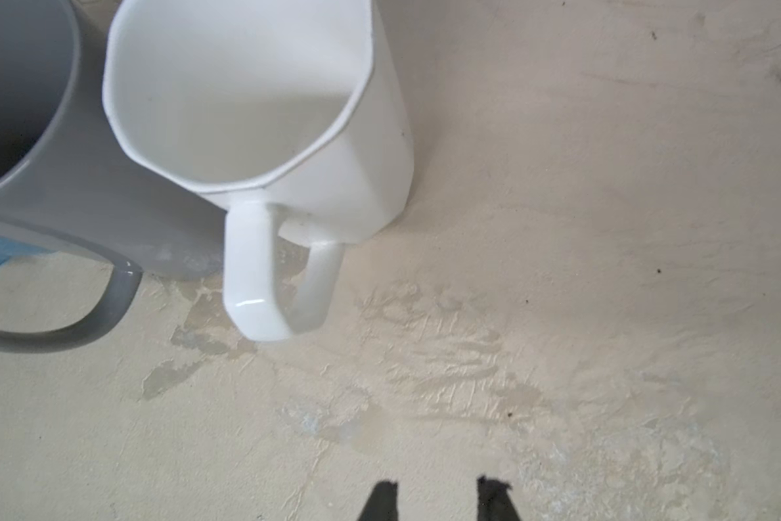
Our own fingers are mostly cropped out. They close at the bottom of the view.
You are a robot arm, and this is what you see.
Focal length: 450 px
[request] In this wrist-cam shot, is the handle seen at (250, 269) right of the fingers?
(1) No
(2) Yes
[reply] 1
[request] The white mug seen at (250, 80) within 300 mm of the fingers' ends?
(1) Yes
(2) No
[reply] 1
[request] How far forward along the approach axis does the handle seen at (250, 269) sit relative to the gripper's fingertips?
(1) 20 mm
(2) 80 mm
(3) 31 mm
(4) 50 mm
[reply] 4
